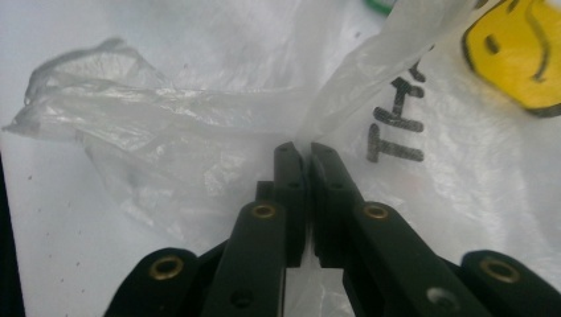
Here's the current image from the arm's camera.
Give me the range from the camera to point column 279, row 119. 6.1in
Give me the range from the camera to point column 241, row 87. 6.5in
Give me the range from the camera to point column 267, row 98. 6.3in
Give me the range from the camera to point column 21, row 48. 6.1in
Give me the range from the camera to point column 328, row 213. 3.1in
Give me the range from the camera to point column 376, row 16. 7.2in
